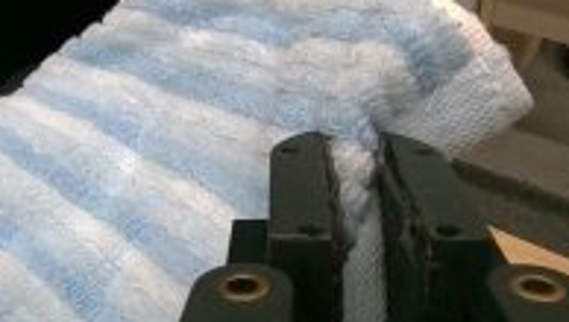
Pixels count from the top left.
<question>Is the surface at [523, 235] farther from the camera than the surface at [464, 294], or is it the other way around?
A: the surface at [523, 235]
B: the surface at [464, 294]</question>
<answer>A</answer>
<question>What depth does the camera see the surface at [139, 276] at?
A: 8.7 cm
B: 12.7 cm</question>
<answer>B</answer>
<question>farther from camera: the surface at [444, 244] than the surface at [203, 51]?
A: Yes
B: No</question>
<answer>B</answer>
